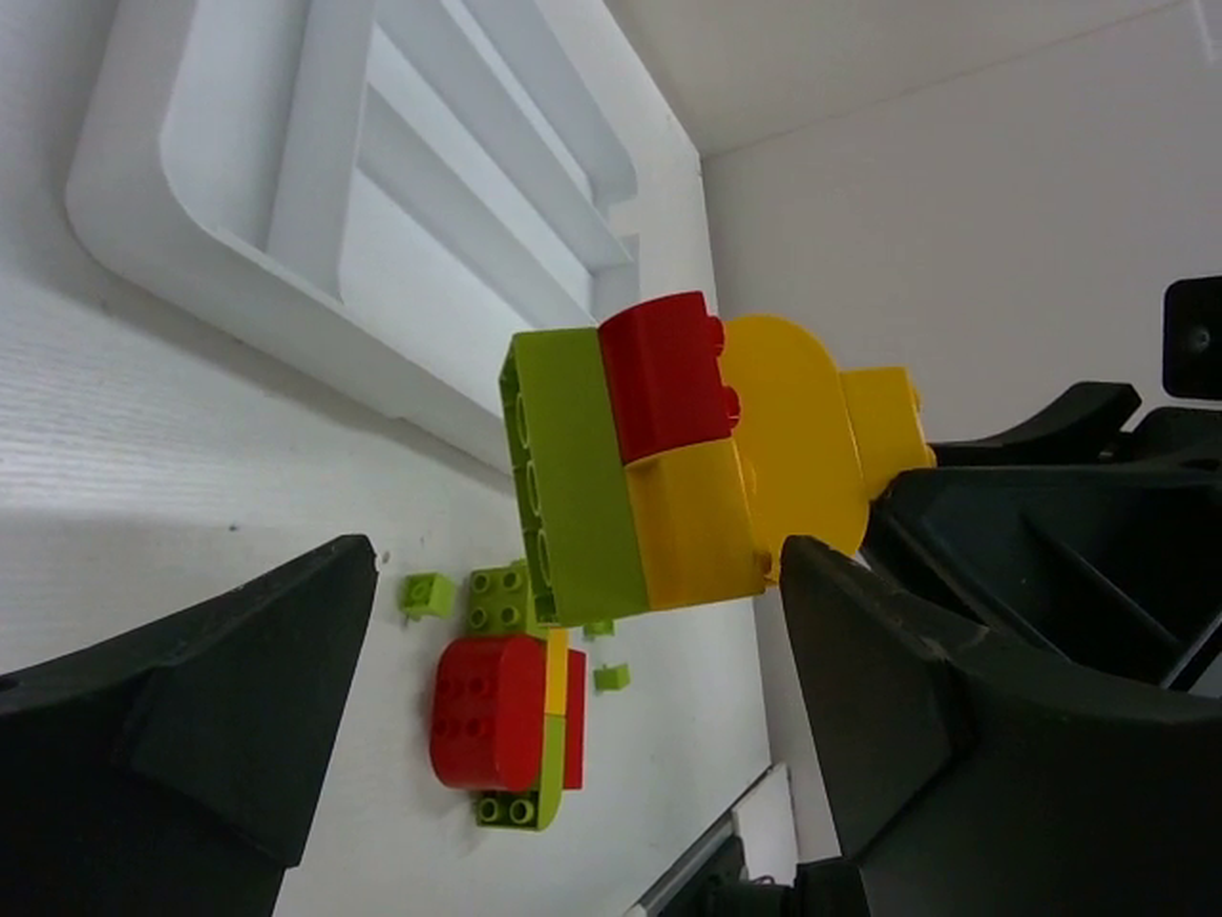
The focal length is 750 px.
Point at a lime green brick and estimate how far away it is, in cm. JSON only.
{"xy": [583, 554], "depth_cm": 15.4}
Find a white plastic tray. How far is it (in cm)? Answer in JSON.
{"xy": [371, 186], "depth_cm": 31.6}
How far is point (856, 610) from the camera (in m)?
0.108
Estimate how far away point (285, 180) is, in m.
0.267
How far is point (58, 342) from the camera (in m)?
0.196
